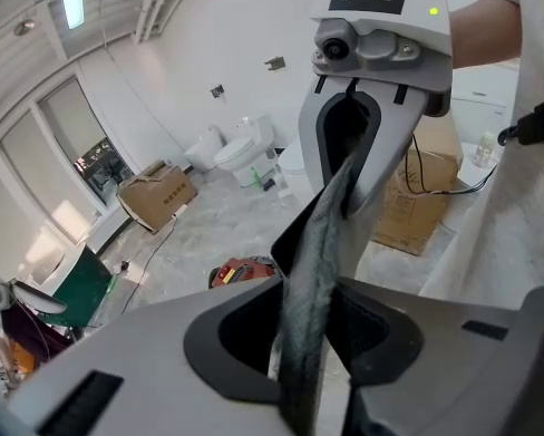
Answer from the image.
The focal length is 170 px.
Between the vacuum cleaner at [240, 271] and pixel [306, 64], what's the distance?
[a] 37.1 inches [b] 21.0 inches [c] 65.7 inches
Answer:
[c] 65.7 inches
please estimate depth for pixel [446, 228]
[a] 29.2 inches [b] 20.1 inches [c] 42.6 inches [d] 13.8 inches
Answer:
[a] 29.2 inches
The vacuum cleaner at [240, 271] — depth?
[a] 23.9 inches [b] 34.8 inches
Answer:
[a] 23.9 inches
Looking at this photo, what's the depth of pixel [175, 148]?
[a] 110.3 inches [b] 65.8 inches
Answer:
[a] 110.3 inches
What's farther from the viewpoint: pixel [306, 64] or pixel [367, 141]?
[a] pixel [367, 141] [b] pixel [306, 64]
Answer:
[b] pixel [306, 64]
How far is pixel [244, 110] from where the picture was taken?
[a] 78.7 inches [b] 55.6 inches [c] 157.6 inches [d] 111.4 inches
Answer:
[a] 78.7 inches
What is the distance between the camera and pixel [423, 158]?
[a] 16.1 inches [b] 25.7 inches
Answer:
[a] 16.1 inches
Could you estimate how far pixel [242, 76] is from the camera?
[a] 62.2 inches [b] 39.8 inches
Answer:
[a] 62.2 inches
